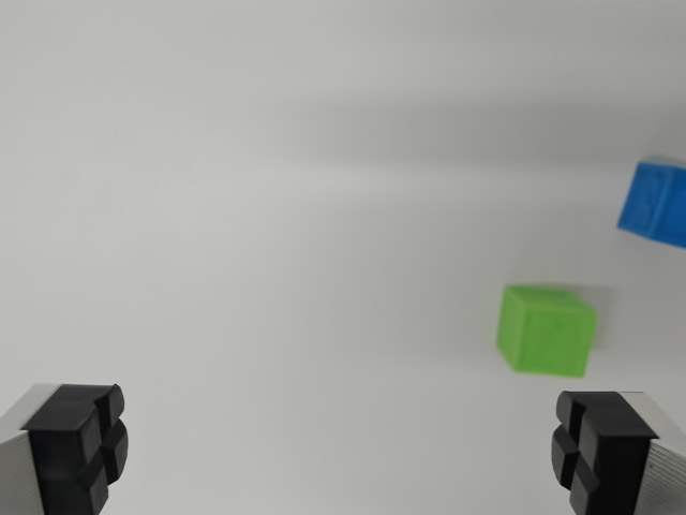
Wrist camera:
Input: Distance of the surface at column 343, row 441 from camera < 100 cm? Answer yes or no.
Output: Yes.
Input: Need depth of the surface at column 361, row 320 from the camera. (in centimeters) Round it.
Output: 47
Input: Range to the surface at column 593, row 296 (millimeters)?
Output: 457
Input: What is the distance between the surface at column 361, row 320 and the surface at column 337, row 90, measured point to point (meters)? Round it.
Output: 0.19
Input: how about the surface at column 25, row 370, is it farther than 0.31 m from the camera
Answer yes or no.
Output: Yes.
